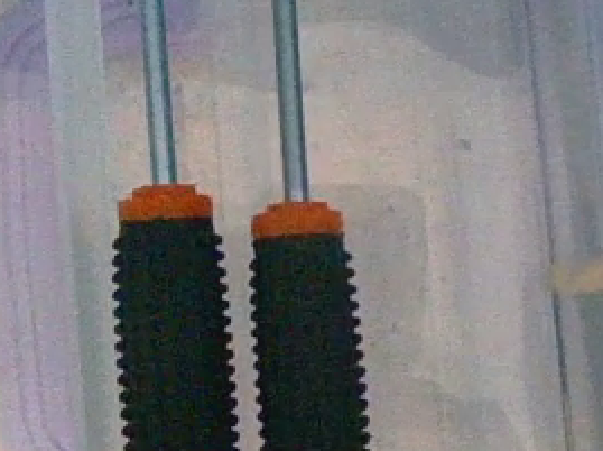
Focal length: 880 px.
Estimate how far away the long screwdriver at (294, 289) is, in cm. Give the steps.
Physical span ≈ 1.2 cm
Endpoints: (255, 292), (353, 285)
Apparent span = √((353 − 255)² + (292 − 285)²) = 98 px
Depth = focal length × physical span / apparent span = 880 × 1.2 / 98 = 10.8 cm
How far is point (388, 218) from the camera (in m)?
0.23
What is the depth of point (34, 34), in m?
0.22
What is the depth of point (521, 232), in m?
0.23
